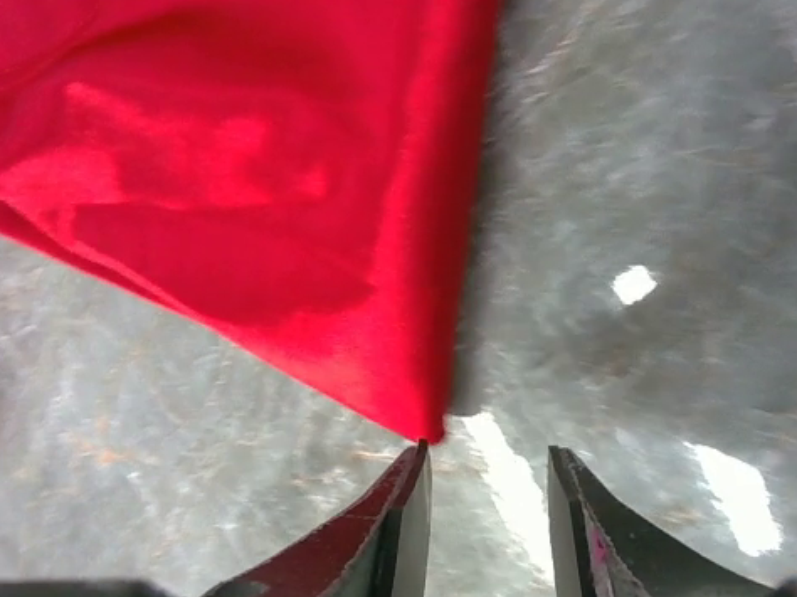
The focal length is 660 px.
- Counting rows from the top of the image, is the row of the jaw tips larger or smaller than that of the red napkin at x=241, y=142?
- larger
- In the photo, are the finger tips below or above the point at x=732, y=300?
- below
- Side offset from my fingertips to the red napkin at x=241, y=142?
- 66 millimeters to the left
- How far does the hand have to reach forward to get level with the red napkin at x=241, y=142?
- 78 millimeters
